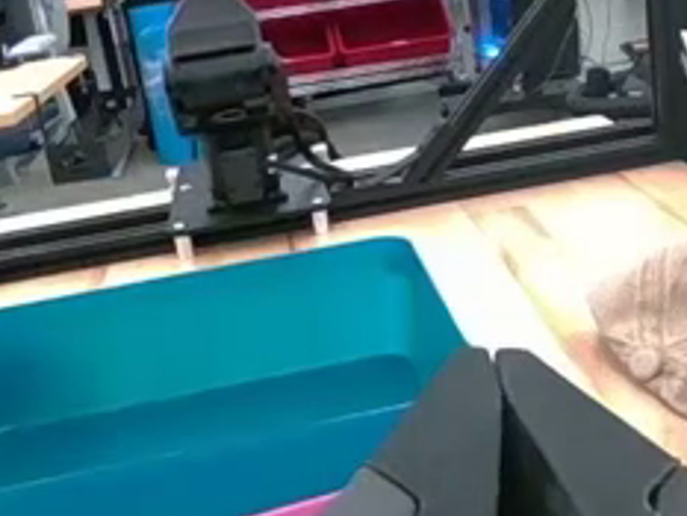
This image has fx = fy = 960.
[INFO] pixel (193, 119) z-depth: 72.9 cm.
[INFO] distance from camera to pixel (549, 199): 73.7 cm.
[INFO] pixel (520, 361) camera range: 10.0 cm.
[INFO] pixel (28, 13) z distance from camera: 278.2 cm.
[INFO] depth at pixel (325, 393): 49.4 cm.
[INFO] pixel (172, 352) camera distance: 49.9 cm.
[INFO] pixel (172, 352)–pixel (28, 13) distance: 253.7 cm.
